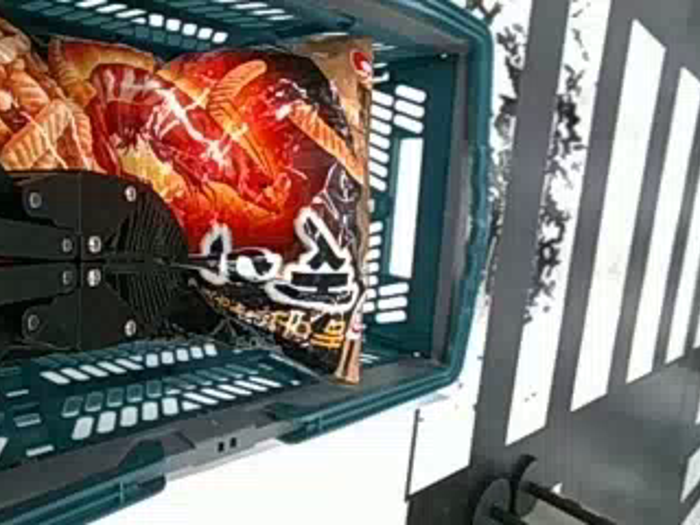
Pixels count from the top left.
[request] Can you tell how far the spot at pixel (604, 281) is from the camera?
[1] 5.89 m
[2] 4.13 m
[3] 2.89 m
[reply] [3] 2.89 m
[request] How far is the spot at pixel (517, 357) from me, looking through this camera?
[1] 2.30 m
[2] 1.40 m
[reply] [1] 2.30 m
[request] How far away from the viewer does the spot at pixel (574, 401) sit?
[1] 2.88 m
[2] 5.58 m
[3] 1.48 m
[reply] [1] 2.88 m
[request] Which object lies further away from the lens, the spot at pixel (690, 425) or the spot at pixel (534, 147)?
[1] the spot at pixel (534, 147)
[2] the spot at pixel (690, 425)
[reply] [2] the spot at pixel (690, 425)
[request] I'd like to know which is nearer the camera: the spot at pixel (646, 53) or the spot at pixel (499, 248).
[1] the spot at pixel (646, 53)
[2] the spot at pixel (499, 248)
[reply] [2] the spot at pixel (499, 248)
